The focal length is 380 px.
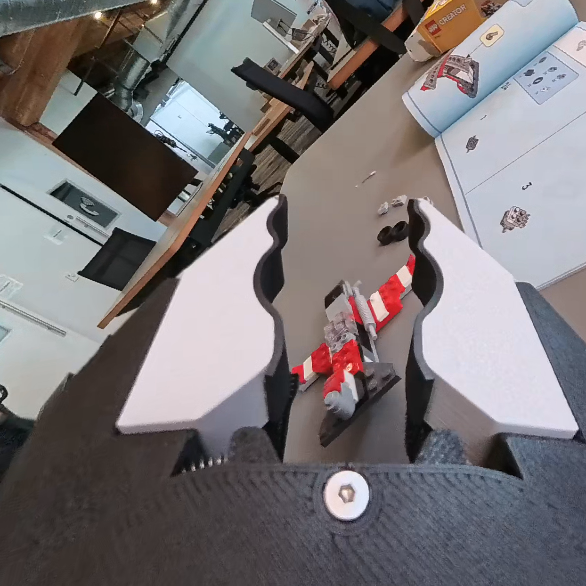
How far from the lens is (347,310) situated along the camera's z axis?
23.1 cm

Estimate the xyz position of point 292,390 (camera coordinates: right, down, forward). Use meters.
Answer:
(0.003, 0.060, 0.268)

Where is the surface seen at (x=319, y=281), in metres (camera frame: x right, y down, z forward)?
(0.027, -0.014, 0.332)

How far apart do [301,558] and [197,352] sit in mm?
41

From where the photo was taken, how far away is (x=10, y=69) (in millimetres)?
4875

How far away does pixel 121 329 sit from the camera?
0.285 ft

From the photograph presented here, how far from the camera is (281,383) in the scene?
0.266ft

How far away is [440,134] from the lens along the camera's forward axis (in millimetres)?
285

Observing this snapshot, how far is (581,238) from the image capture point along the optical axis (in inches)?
5.77

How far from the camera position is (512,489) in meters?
0.05

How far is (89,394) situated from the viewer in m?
0.08

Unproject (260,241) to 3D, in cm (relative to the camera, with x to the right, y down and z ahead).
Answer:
(-0.8, -1.6, 10.7)

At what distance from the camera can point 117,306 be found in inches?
75.24
